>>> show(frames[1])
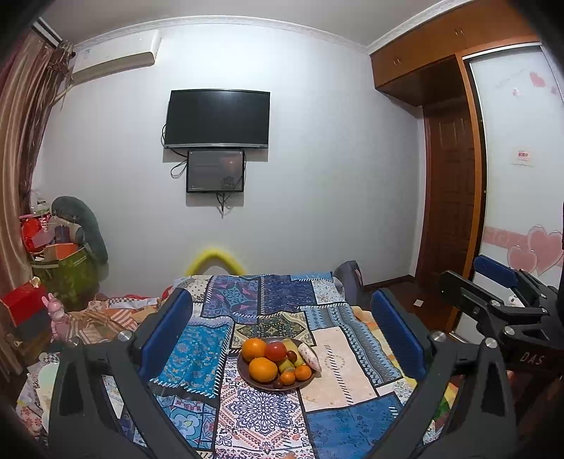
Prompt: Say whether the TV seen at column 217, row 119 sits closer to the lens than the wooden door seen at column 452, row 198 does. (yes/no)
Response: yes

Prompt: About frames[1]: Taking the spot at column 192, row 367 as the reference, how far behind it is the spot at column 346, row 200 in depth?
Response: 4.5 ft

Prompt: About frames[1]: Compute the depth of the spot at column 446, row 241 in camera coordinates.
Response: 5.6 ft

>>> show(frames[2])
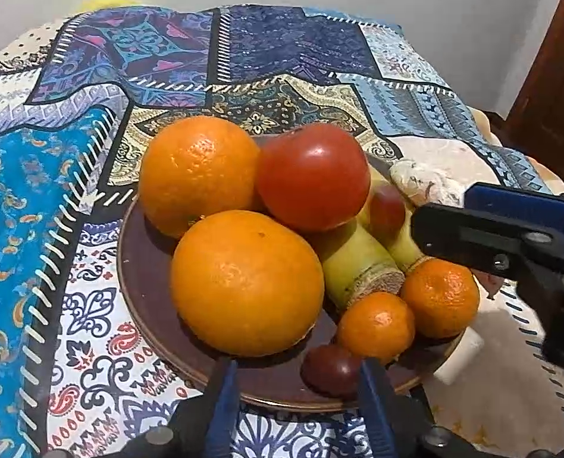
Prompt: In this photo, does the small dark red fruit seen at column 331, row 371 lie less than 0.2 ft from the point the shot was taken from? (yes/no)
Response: no

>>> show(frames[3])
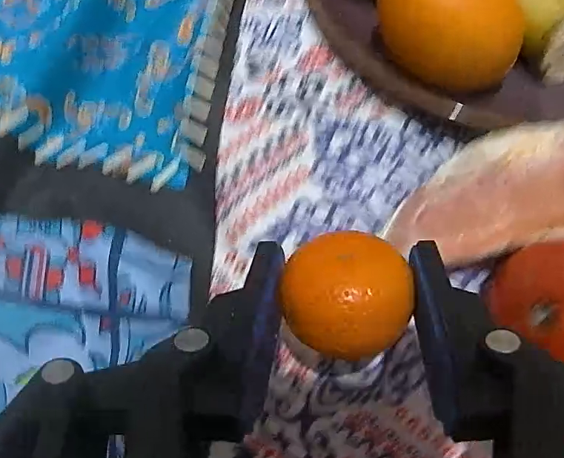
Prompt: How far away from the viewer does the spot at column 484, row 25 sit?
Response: 0.5 ft

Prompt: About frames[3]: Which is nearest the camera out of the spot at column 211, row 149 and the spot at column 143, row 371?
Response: the spot at column 143, row 371

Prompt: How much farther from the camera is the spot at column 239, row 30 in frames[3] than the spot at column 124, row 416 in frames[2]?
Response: 0.2 ft

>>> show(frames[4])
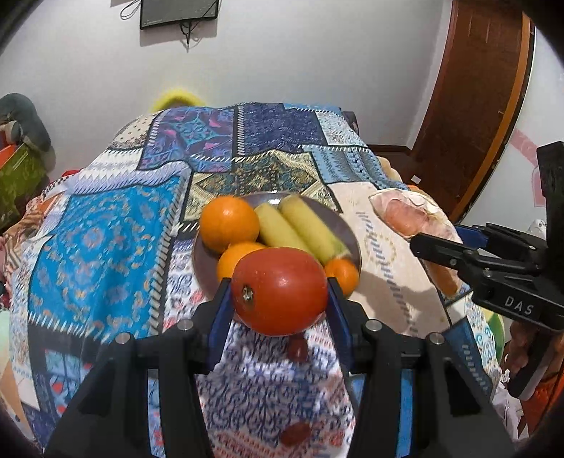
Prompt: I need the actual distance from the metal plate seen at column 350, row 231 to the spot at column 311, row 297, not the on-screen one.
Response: 0.6 ft

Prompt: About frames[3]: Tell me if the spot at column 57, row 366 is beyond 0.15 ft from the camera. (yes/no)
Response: yes

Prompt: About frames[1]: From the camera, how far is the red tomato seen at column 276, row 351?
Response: 1.4 ft

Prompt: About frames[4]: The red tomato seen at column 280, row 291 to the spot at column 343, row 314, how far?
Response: 0.1 ft

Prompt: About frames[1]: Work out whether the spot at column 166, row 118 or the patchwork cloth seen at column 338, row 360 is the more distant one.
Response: the spot at column 166, row 118

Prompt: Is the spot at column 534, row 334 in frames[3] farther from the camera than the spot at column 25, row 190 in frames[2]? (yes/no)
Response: no

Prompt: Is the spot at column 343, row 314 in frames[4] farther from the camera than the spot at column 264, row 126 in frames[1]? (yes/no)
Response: no

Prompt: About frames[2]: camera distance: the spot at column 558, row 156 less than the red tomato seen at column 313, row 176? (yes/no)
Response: no

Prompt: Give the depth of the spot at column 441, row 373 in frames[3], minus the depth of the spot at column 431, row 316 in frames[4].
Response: -0.4 ft

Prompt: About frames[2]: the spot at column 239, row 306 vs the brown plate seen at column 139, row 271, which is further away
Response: the brown plate seen at column 139, row 271

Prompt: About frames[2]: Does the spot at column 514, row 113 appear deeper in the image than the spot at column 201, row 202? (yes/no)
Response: yes

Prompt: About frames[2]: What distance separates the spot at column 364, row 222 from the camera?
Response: 0.6 ft

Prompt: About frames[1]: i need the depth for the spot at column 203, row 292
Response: 2.4 ft

